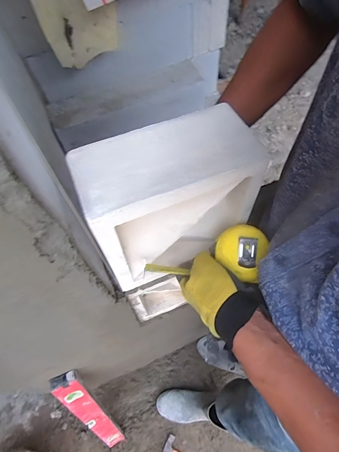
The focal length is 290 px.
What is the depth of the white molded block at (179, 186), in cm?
37.5
